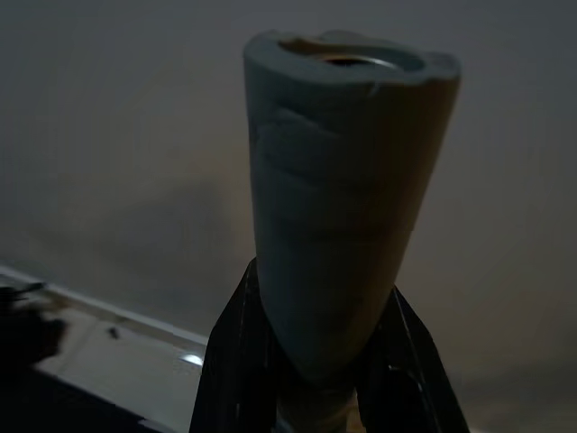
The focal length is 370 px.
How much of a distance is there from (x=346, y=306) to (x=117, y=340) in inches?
33.77

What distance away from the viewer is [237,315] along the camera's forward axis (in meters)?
0.07

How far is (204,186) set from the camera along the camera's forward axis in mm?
355

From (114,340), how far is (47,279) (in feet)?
0.63

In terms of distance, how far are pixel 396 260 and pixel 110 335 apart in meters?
0.87

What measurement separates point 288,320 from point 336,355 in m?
0.01

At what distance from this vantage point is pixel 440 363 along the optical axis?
0.07m

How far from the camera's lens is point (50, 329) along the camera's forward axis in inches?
30.82

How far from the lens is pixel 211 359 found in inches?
2.55

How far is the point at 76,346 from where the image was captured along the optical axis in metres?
0.78

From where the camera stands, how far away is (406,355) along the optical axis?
0.211ft

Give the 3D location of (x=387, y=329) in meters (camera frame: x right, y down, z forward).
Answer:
(0.018, 0.021, 0.067)

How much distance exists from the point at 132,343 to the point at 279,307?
32.78 inches

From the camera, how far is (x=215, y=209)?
0.37 metres

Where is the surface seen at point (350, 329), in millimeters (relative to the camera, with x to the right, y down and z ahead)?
(10, 20, 64)

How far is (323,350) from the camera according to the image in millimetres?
66

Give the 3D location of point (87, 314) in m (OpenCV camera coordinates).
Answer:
(-0.459, 0.219, 0.817)
